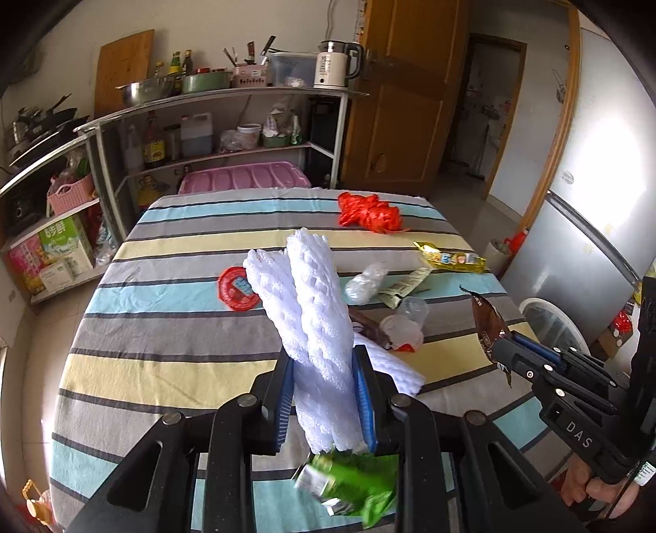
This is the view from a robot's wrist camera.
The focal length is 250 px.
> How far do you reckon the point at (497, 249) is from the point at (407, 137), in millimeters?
~821 mm.
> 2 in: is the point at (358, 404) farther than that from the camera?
Yep.
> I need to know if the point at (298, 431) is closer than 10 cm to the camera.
Nope.
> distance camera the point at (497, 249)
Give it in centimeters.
~94.5 cm.
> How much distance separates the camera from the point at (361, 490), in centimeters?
~11.0 cm.
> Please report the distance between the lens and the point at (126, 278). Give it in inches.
~9.9 in.
